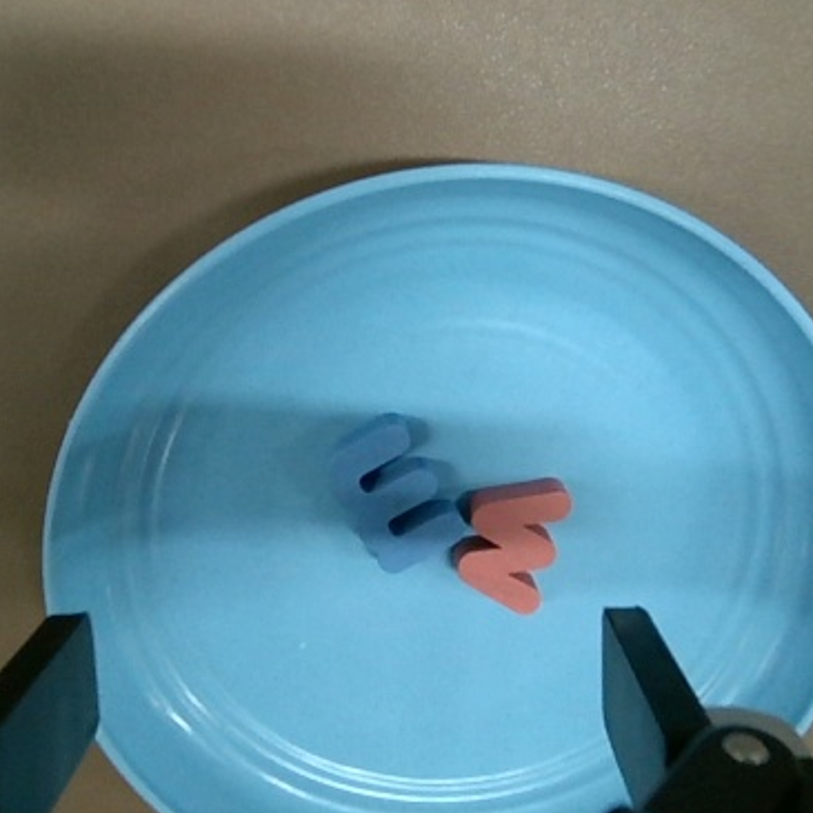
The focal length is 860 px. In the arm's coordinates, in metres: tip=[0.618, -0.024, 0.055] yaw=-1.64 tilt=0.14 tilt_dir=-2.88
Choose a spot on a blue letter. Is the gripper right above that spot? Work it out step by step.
Blue letter: at (396, 496)
Where the gripper would land: (351, 504)
Error right in the picture ≈ 0.011 m
Error up in the picture ≈ 0.002 m
Picture right, in the arm's axes = (cos(yaw), sin(yaw)) = (cos(-1.64), sin(-1.64)) = (-0.069, -0.998)
Picture up, in the arm's axes = (-sin(yaw), cos(yaw)) = (0.998, -0.069)
Move = error right × picture right + error up × picture up = 0.011 × (-0.069, -0.998) + 0.002 × (0.998, -0.069) = (0.001, -0.011) m
New position = tip + move = (0.618, -0.024) + (0.001, -0.011) = (0.619, -0.035) m
Distance to move = √(0.001² + (-0.011)²) = 0.011 m
Lined up (within 0.02 m)? 0.011 < 0.02, so yes
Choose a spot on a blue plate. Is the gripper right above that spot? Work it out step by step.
Blue plate: at (694, 349)
Where the gripper would land: (351, 504)
Error right in the picture ≈ 0.084 m
Error up in the picture ≈ 0.037 m
Picture right, in the arm's axes = (cos(yaw), sin(yaw)) = (cos(-1.64), sin(-1.64)) = (-0.069, -0.998)
Picture up, in the arm's axes = (-sin(yaw), cos(yaw)) = (0.998, -0.069)
Move = error right × picture right + error up × picture up = 0.084 × (-0.069, -0.998) + 0.037 × (0.998, -0.069) = (0.031, -0.086) m
New position = tip + move = (0.618, -0.024) + (0.031, -0.086) = (0.649, -0.110) m
Distance to move = √(0.031² + (-0.086)²) = 0.091 m
Lined up (within 0.02 m)? 0.091 ≥ 0.02, so no
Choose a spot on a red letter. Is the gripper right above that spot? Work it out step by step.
Red letter: at (509, 543)
Where the gripper would land: (351, 504)
Error right in the picture ≈ 0.039 m
Error up in the picture ≈ -0.011 m
Picture right, in the arm's axes = (cos(yaw), sin(yaw)) = (cos(-1.64), sin(-1.64)) = (-0.069, -0.998)
Picture up, in the arm's axes = (-sin(yaw), cos(yaw)) = (0.998, -0.069)
Move = error right × picture right + error up × picture up = 0.039 × (-0.069, -0.998) + (-0.011) × (0.998, -0.069) = (-0.014, -0.038) m
New position = tip + move = (0.618, -0.024) + (-0.014, -0.038) = (0.604, -0.062) m
Distance to move = √((-0.014)² + (-0.038)²) = 0.040 m
Lined up (within 0.02 m)? 0.040 ≥ 0.02, so no
